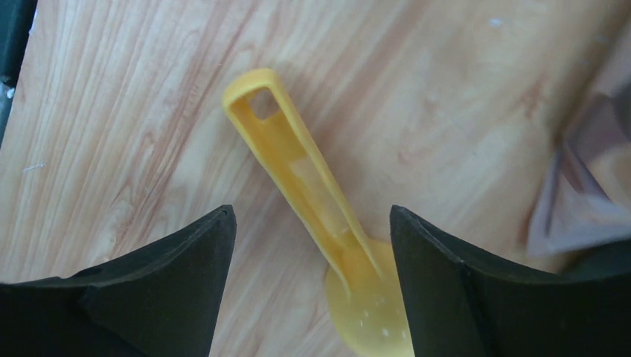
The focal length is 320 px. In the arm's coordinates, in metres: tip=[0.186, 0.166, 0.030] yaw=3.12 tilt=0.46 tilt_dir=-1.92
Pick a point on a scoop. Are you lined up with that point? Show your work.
Scoop: pixel (298, 171)
Where the gripper would land: (299, 215)
Gap right in the picture ≈ 0.002 m
Gap up in the picture ≈ 0.015 m
Picture right, in the arm's axes = (cos(yaw), sin(yaw)) = (cos(3.12), sin(3.12)) = (-1.000, 0.022)
Picture up, in the arm's axes = (-sin(yaw), cos(yaw)) = (-0.022, -1.000)
Move = gap right × picture right + gap up × picture up = 0.002 × (-1.000, 0.022) + 0.015 × (-0.022, -1.000) = (-0.002, -0.015) m
New position = tip + move = (0.186, 0.166) + (-0.002, -0.015) = (0.184, 0.151) m
Length of the move = √((-0.002)² + (-0.015)²) = 0.015 m
Lined up (within 0.02 m)? 0.015 < 0.02, so yes
